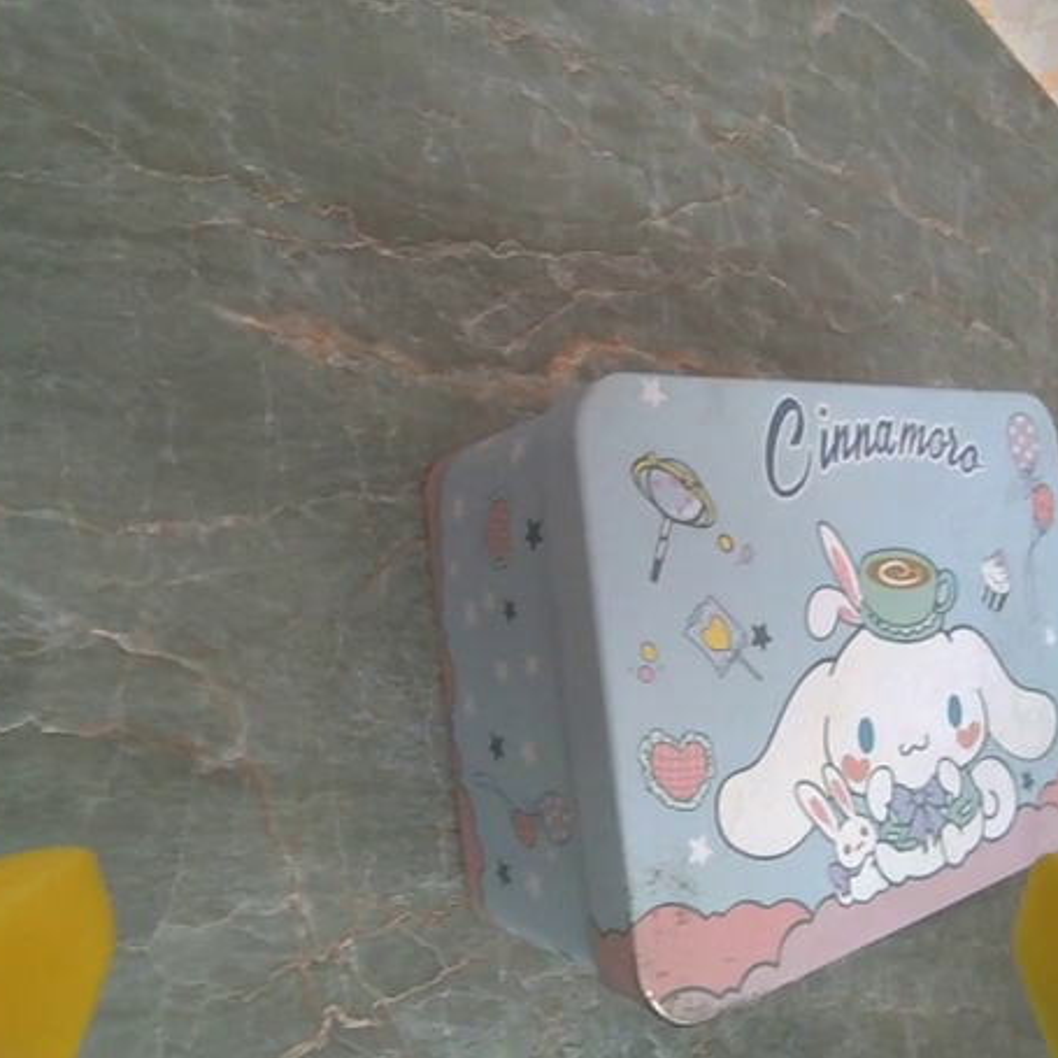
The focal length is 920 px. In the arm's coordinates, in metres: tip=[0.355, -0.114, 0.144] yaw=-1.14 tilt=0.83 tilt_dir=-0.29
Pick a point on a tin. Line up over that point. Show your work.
Tin: at (819, 673)
Going straight down, the gripper lands at: (217, 784)
Gap right in the picture ≈ 0.110 m
Gap up in the picture ≈ 0.023 m
Picture right, in the arm's axes = (cos(yaw), sin(yaw)) = (cos(-1.14), sin(-1.14)) = (0.418, -0.909)
Picture up, in the arm's axes = (-sin(yaw), cos(yaw)) = (0.909, 0.418)
Move = gap right × picture right + gap up × picture up = 0.110 × (0.418, -0.909) + 0.023 × (0.909, 0.418) = (0.067, -0.090) m
New position = tip + move = (0.355, -0.114) + (0.067, -0.090) = (0.422, -0.204) m
Length of the move = √(0.067² + (-0.090)²) = 0.112 m
Lined up to begin with (within 0.02 m)? 0.112 ≥ 0.02, so no
